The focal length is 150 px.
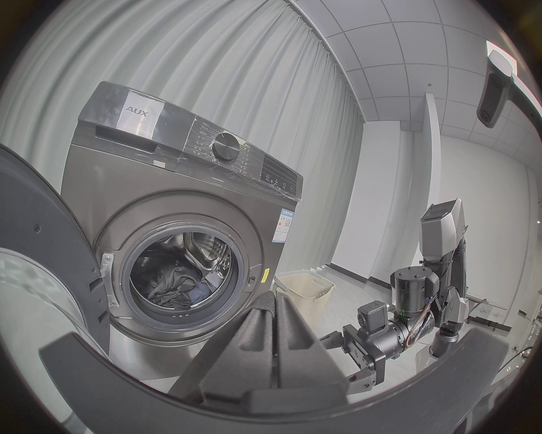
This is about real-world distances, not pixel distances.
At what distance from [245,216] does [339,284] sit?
77.60 inches

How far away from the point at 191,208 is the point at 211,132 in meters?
0.17

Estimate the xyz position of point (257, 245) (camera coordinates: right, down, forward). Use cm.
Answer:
(-4.2, 8.9, 43.4)

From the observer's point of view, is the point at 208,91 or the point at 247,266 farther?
the point at 208,91

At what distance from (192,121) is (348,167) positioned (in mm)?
2344

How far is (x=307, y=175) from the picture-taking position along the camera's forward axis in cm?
139.2

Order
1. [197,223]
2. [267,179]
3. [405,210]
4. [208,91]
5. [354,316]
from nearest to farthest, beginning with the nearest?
[197,223], [267,179], [208,91], [354,316], [405,210]

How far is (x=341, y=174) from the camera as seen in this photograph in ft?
6.23

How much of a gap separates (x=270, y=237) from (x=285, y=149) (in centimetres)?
90.9

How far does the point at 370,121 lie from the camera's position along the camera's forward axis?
2.23 meters

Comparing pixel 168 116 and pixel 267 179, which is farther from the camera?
pixel 267 179

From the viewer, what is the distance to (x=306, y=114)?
1.19 metres

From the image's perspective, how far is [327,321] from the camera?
956mm

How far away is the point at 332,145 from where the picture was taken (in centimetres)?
158.9

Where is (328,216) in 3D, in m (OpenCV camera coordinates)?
(0.768, 0.003, 1.898)

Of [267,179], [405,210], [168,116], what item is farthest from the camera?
[405,210]

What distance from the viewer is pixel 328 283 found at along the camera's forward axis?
0.91m

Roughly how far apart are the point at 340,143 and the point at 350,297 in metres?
1.93

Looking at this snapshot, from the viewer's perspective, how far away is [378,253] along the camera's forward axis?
206.6cm

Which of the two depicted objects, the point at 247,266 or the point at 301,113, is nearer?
the point at 247,266

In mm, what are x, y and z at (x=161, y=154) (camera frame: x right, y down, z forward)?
(-197, -112, 214)

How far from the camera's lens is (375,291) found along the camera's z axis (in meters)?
1.75

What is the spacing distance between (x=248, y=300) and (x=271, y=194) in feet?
1.20
